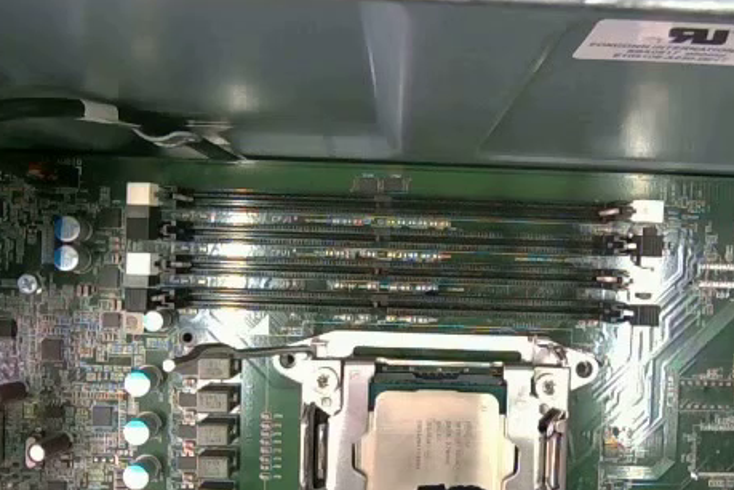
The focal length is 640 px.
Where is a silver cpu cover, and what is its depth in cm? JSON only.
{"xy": [493, 436], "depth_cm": 19.5}
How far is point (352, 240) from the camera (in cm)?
19.9
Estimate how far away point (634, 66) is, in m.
0.104
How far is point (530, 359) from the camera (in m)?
0.200
